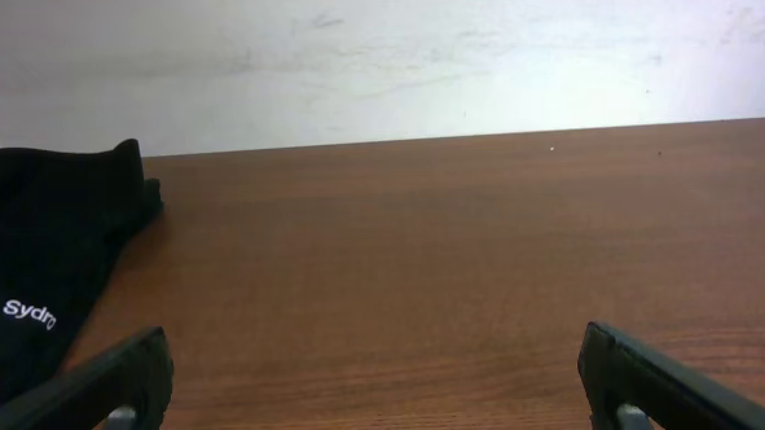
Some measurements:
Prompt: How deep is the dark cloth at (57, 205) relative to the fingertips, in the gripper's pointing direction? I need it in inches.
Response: roughly 10.7 in

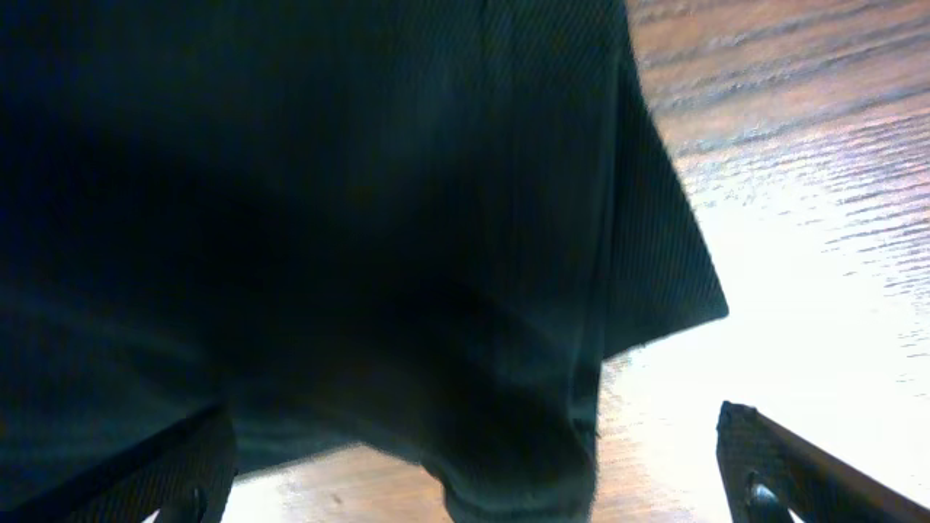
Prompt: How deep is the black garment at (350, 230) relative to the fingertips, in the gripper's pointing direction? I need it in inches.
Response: roughly 1.1 in

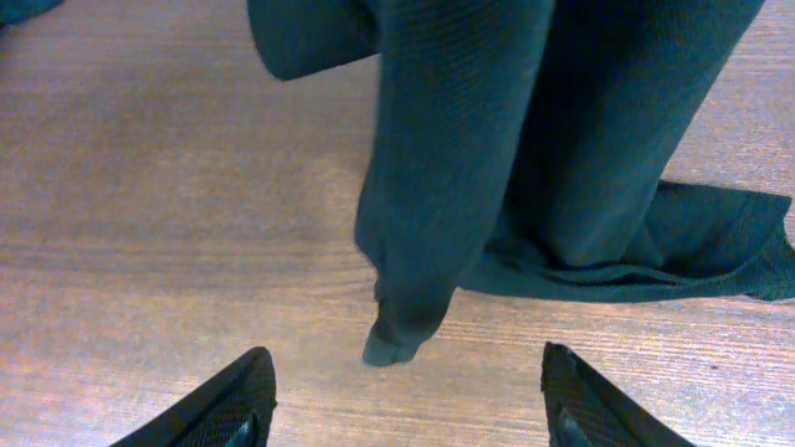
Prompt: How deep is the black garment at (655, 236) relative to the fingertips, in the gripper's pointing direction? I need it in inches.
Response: roughly 5.5 in

